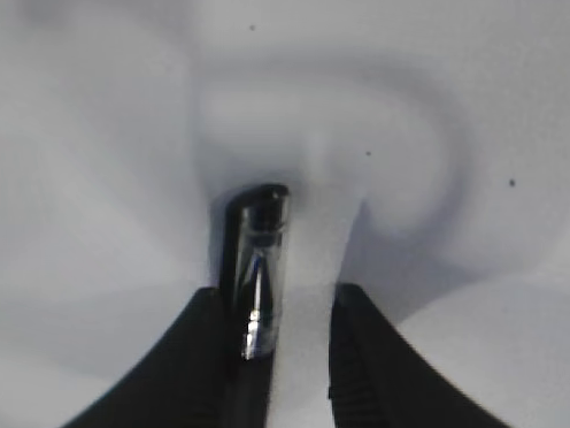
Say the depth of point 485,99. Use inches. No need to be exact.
4 in
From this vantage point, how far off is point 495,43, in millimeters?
94 mm
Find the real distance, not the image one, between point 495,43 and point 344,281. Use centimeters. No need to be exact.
5 cm
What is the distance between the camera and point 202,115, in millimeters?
111 mm
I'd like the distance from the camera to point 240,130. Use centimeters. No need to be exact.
11 cm
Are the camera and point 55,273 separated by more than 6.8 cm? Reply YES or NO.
YES
